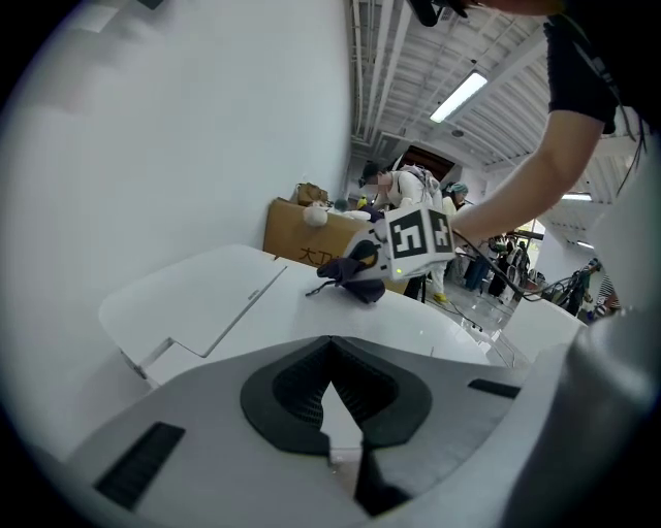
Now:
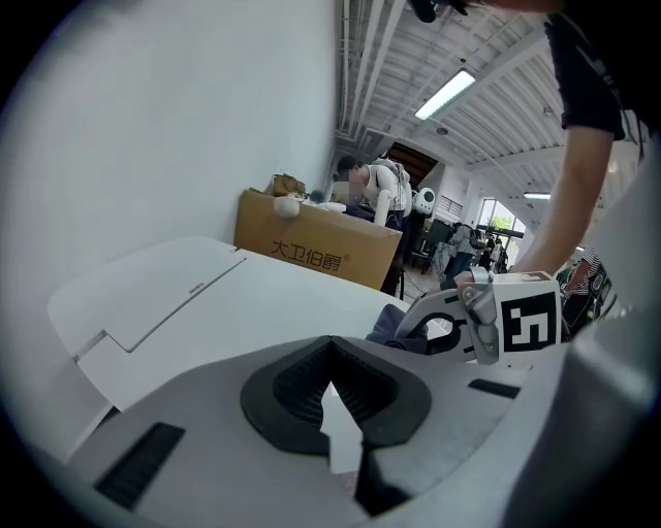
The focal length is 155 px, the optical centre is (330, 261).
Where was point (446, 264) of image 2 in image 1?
[466, 268]
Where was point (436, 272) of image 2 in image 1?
[455, 277]
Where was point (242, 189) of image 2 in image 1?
[271, 198]
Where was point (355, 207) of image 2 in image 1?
[379, 215]
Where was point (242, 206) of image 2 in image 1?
[271, 215]
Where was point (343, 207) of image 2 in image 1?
[367, 215]
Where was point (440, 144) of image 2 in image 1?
[456, 146]
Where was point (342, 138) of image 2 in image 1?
[358, 143]
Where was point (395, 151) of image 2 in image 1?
[411, 154]
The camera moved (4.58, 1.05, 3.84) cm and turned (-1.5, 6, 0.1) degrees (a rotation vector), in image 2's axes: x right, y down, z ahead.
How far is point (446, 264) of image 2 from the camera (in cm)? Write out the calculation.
Same point in image 1: (466, 268)
Lens distortion: too large to triangulate
Depth by eye ≈ 293.0 cm
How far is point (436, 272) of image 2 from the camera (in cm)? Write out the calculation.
Same point in image 1: (455, 277)
Lens distortion: too large to triangulate
Depth by eye ≈ 314.2 cm
